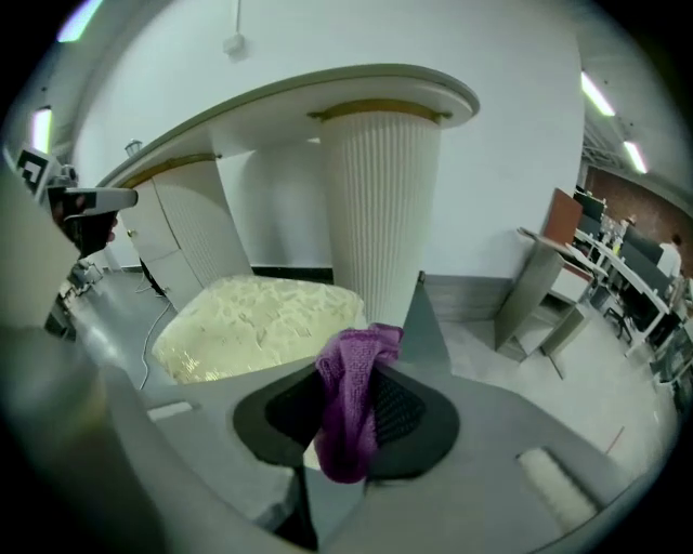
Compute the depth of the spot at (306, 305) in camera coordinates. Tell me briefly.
I'd estimate 24.4 cm.

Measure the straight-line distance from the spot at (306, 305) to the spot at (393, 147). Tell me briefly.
~29.8 cm

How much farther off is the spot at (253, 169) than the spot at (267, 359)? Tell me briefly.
Close to 46.2 cm.

